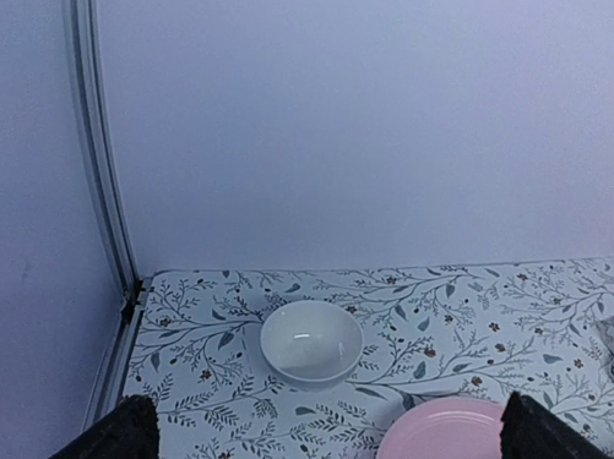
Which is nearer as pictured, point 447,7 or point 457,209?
point 447,7

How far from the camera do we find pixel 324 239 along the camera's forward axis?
0.614 meters

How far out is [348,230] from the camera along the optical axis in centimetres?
60.7

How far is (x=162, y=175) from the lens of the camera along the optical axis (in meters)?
0.535

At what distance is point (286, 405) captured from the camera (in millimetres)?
452

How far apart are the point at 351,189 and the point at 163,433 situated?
390 mm

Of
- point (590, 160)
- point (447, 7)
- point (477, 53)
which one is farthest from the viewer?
point (590, 160)

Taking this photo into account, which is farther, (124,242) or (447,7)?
(124,242)

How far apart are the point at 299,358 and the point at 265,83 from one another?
0.329m

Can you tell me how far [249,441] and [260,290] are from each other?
240 mm

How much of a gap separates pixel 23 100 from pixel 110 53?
0.459 ft

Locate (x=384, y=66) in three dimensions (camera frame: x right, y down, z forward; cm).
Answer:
(9.1, -19.4, 46.7)

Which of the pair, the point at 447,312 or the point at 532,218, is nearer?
the point at 447,312

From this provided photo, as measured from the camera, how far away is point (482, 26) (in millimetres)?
438

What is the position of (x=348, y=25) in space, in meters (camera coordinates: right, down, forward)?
(0.046, -0.233, 0.436)

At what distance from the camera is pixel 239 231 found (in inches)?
23.48

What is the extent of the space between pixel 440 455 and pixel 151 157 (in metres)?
0.500

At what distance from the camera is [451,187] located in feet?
1.883

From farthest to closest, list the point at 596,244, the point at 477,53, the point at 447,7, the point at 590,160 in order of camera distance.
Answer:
the point at 596,244 → the point at 590,160 → the point at 477,53 → the point at 447,7

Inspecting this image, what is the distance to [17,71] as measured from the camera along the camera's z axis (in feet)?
1.014

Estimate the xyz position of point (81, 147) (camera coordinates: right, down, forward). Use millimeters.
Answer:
(-284, -100, 467)

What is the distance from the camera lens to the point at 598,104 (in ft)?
1.646

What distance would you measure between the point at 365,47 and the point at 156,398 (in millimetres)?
480
